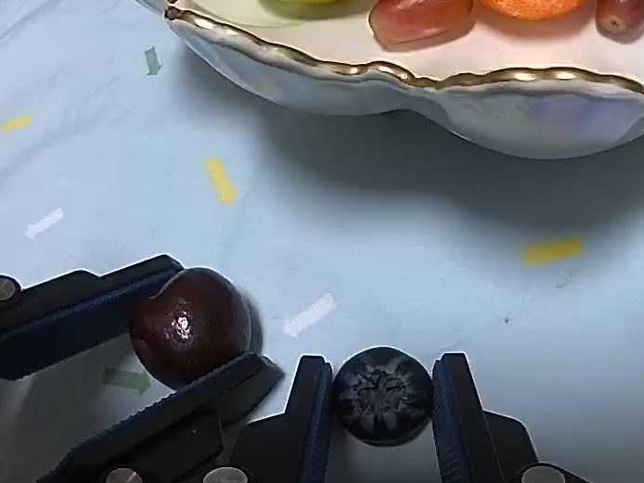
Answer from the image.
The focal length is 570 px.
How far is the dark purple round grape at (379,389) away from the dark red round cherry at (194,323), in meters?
0.043m
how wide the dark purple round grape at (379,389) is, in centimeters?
2.1cm
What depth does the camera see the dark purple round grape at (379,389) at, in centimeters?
11.5cm
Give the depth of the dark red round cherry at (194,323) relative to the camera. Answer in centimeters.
12.0cm
